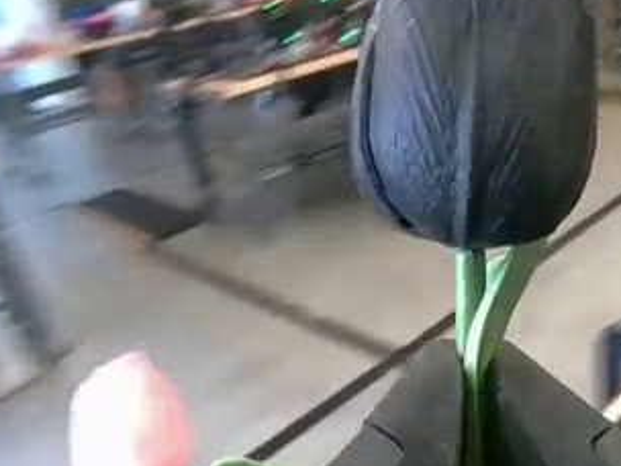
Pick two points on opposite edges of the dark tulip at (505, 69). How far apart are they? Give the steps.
Actual size ≈ 3.2 cm
Edges: (360, 69), (595, 69)
Apparent size = 595 - 360 = 235 px
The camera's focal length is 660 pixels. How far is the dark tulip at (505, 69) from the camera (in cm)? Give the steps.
Distance = focal length * actual size / apparent size = 660 * 3.2 / 235 = 9.0 cm
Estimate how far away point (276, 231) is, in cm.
370.4
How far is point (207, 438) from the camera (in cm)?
211.9
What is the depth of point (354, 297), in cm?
283.1
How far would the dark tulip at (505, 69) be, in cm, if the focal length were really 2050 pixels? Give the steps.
Distance = focal length * actual size / apparent size = 2050 * 3.2 / 235 = 27.9 cm
